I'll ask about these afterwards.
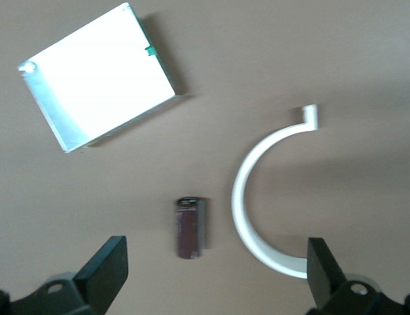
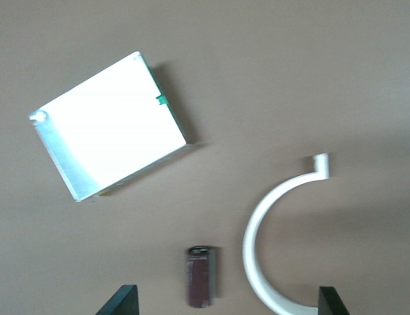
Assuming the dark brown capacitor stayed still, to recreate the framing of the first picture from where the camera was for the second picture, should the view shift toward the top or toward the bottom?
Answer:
Toward the bottom.
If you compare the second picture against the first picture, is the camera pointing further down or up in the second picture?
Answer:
Up.
